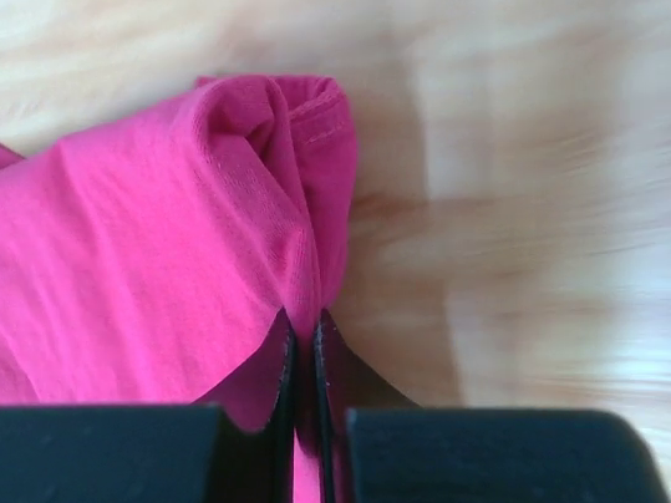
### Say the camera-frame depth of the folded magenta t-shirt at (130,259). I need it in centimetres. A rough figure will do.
18 cm

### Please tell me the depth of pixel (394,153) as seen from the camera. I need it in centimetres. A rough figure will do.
15 cm

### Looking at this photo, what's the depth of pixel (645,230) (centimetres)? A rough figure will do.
13 cm

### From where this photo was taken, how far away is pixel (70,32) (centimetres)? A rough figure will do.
19 cm

